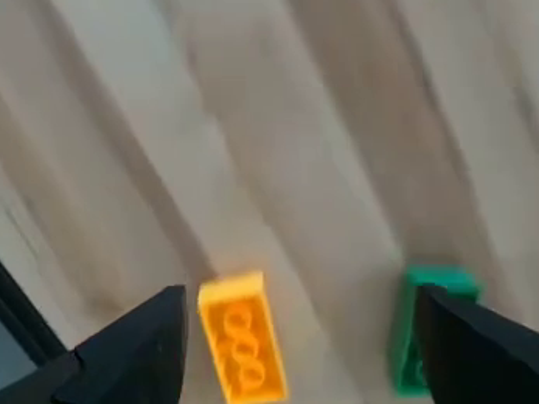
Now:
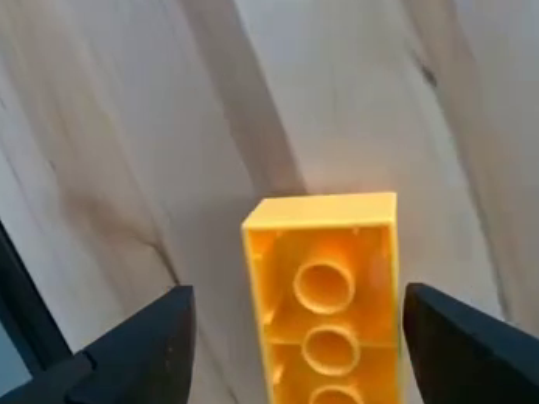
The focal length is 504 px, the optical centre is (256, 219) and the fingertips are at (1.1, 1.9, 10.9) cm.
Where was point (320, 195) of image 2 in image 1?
[226, 279]
